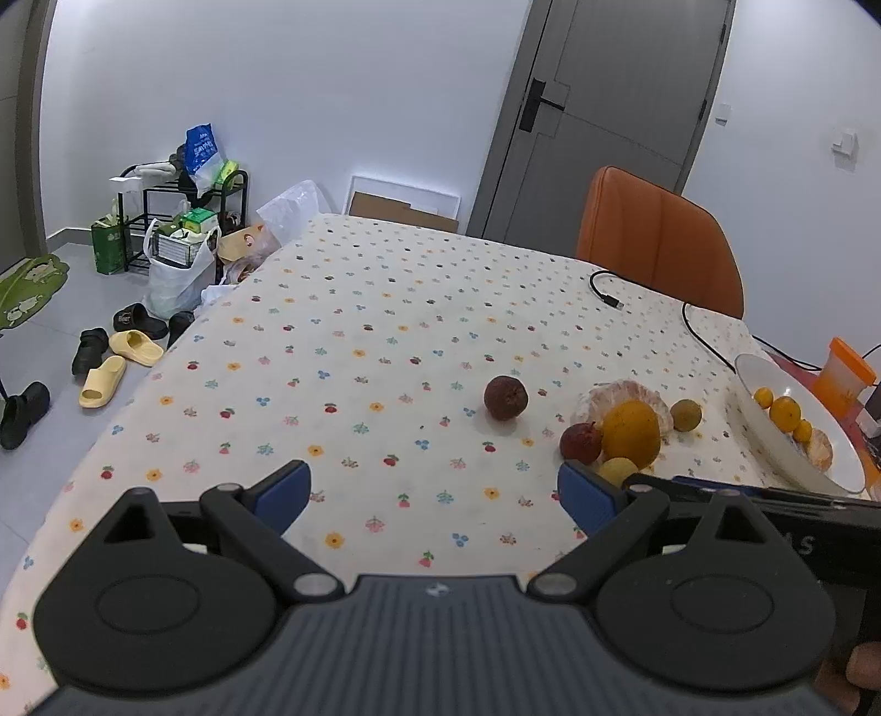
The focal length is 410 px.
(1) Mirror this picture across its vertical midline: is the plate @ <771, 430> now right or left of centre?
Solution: left
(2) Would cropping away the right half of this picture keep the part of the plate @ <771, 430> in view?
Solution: no
